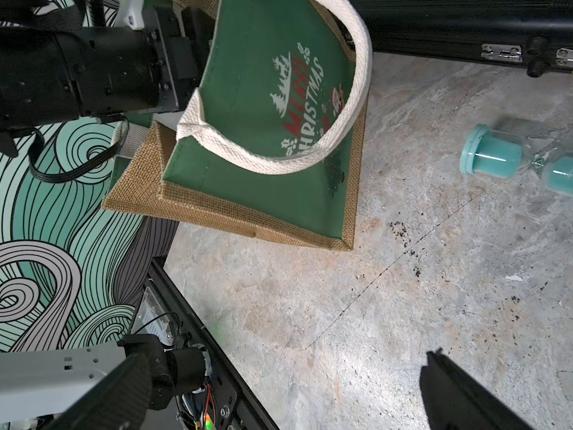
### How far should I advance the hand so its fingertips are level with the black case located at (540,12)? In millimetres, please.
202 mm.

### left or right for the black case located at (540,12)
Should be right.

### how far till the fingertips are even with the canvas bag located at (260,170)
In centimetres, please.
I'd say 13.0 cm.

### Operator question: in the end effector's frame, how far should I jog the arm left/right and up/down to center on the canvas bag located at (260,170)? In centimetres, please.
To center the canvas bag located at (260,170) on the tool axis, the gripper moves 1.3 cm to the left and 2.0 cm up.

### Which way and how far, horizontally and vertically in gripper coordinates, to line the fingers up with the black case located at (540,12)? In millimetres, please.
In the end effector's frame, pointing the fingers straight at the black case located at (540,12) calls for a shift of 203 mm to the right and 116 mm up.

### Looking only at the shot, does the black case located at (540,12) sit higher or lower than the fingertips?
The black case located at (540,12) is higher in the shot.

